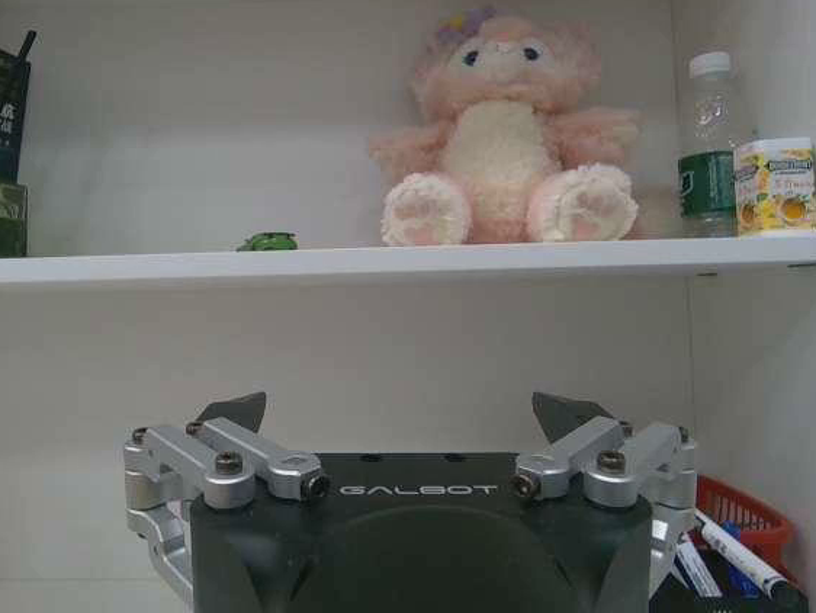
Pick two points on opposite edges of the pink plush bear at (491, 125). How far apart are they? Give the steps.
Actual span ≈ 20.8 cm
Opposite edges: (410, 128), (637, 121)
Apparent span = √((637 - 410)² + (128 - 121)²) = 227 px
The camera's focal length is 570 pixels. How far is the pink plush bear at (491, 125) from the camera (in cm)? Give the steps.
Depth = focal length × actual span / apparent span = 570 × 20.8 / 227 = 52.2 cm
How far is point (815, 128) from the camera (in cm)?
43.8
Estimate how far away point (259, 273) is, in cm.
41.6
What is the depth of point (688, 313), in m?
0.634
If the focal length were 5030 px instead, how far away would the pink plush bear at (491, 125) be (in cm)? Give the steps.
Depth = focal length × actual span / apparent span = 5030 × 20.8 / 227 = 460.9 cm
